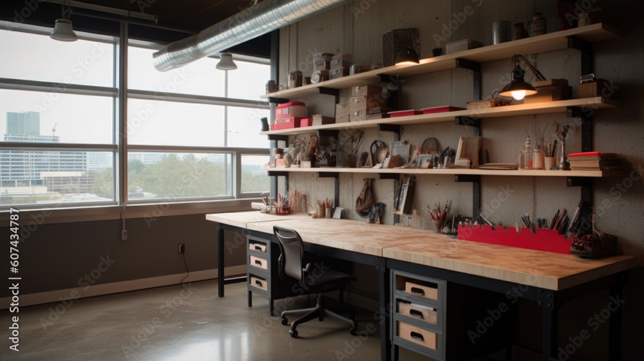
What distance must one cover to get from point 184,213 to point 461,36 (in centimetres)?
384

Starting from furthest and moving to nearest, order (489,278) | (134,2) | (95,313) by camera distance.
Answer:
(134,2)
(95,313)
(489,278)

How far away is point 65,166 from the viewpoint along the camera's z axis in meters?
5.18

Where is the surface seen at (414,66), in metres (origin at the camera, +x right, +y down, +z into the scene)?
(0.72, -0.89, 3.67)

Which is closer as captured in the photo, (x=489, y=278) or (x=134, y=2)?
(x=489, y=278)

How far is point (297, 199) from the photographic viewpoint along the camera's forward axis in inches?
207

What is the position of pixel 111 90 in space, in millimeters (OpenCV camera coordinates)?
(-2415, -1035, 5418)

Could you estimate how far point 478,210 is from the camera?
137 inches

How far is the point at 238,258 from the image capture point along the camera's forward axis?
623 cm

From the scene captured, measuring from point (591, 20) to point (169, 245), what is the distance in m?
4.83

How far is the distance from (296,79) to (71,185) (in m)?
2.75

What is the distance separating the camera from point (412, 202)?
13.1 ft

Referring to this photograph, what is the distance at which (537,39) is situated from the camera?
2.87m

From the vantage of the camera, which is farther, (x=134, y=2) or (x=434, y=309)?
(x=134, y=2)

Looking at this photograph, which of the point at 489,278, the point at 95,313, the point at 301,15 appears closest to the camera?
the point at 489,278

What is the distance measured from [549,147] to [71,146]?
472 centimetres

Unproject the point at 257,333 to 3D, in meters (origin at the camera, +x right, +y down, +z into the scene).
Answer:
(-0.53, 1.27, 3.90)

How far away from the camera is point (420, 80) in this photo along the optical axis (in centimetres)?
393

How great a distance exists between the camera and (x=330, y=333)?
391 centimetres

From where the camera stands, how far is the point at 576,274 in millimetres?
2262

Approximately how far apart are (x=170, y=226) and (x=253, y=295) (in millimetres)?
1410

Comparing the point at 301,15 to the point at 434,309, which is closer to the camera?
the point at 434,309

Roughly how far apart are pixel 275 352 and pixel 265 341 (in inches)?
10.2
